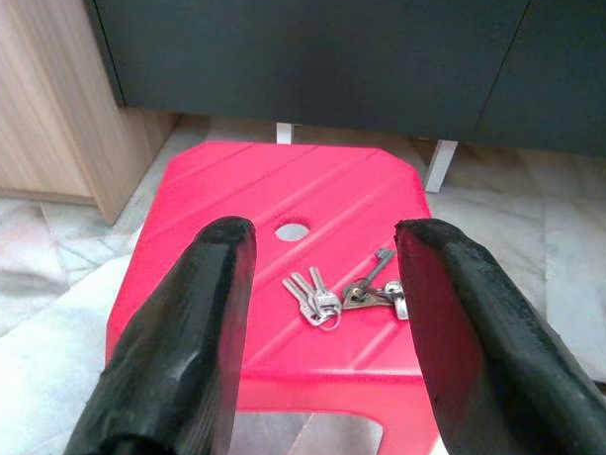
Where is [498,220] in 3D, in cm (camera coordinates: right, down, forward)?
(48.4, -1.8, 98.1)

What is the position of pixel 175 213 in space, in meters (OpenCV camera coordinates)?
(-0.111, -0.012, 0.347)

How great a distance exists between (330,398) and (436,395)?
0.678ft

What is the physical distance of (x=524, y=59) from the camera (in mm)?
701

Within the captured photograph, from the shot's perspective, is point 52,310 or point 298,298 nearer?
point 298,298

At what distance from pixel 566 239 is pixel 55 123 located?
44.18 inches

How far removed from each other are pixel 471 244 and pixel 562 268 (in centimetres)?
98.4

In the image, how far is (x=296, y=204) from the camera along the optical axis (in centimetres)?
35.9

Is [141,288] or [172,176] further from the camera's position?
[172,176]

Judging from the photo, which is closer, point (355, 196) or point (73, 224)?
point (355, 196)

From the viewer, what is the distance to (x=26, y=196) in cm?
90.1

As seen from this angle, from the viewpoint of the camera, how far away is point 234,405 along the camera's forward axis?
76mm

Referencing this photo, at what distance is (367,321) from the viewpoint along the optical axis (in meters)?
0.28

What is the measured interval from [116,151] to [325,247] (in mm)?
726

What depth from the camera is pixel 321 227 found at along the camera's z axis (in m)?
0.34

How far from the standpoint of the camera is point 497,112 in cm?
77.8

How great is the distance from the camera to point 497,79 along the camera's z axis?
0.73 metres

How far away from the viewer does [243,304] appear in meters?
0.08

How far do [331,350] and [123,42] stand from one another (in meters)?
0.75

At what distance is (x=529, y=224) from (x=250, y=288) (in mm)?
1049

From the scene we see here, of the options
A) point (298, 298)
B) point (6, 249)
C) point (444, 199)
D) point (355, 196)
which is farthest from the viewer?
point (444, 199)

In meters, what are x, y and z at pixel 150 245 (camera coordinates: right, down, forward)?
(-0.124, 0.015, 0.324)

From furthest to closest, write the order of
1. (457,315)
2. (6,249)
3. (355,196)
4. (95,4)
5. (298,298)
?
(6,249)
(95,4)
(355,196)
(298,298)
(457,315)
